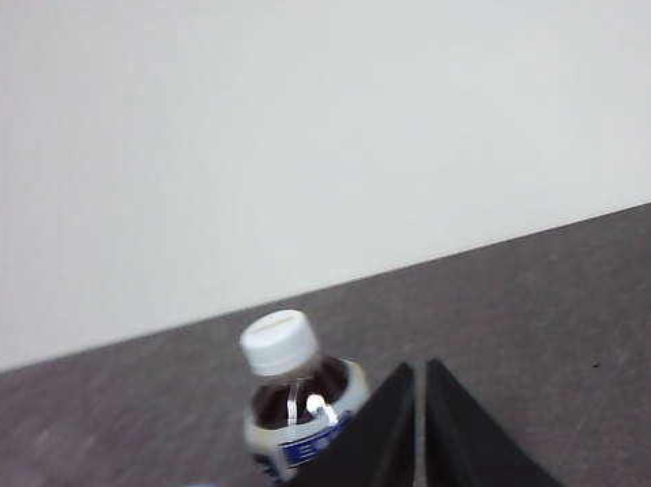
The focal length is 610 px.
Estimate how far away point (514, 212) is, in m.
0.757
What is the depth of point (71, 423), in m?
0.675
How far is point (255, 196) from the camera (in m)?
0.747
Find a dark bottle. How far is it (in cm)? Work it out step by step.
Location: (294, 401)
Opposite edges: (243, 433), (320, 350)
Apparent span = √((320 - 243)² + (433 - 350)²) = 113 px
Actual span ≈ 4.9 cm
Depth = focal length · actual span / apparent span = 610 · 4.9 / 113 = 26.5 cm
